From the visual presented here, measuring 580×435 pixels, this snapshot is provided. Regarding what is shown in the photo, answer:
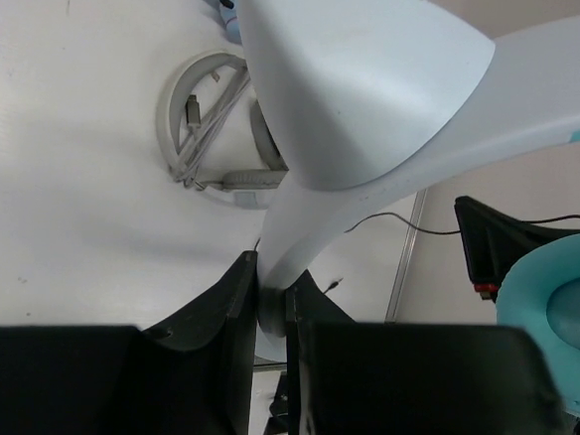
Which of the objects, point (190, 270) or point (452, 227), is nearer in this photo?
point (190, 270)

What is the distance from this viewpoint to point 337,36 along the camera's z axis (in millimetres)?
69

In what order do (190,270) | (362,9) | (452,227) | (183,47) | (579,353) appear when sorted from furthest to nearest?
(452,227) → (190,270) → (183,47) → (579,353) → (362,9)

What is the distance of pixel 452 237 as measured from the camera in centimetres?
90.5

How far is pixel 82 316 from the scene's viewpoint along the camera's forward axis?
463mm

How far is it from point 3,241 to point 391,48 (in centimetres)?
46.1

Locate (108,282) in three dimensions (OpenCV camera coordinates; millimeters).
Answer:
(-223, 80, 477)

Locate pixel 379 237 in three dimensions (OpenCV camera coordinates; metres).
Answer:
(0.188, 0.043, 0.821)

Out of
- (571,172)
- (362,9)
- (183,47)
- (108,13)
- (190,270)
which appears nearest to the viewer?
(362,9)

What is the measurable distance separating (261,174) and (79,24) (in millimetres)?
257

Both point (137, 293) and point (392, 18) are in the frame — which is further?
point (137, 293)

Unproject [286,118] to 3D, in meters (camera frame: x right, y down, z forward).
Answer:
(-0.001, -0.021, 0.083)

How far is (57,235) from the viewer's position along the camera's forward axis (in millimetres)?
432

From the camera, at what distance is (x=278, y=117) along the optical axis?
8.5 centimetres

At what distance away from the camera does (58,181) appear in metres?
0.424

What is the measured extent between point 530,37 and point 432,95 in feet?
0.068

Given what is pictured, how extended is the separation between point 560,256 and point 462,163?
0.149 meters

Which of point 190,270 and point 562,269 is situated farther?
point 190,270

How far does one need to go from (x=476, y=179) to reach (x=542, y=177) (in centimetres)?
13.4

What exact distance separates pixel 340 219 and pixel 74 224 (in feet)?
1.442

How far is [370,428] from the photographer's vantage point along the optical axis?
29mm

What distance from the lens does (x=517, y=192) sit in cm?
81.8

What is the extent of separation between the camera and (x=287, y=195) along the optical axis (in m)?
0.105
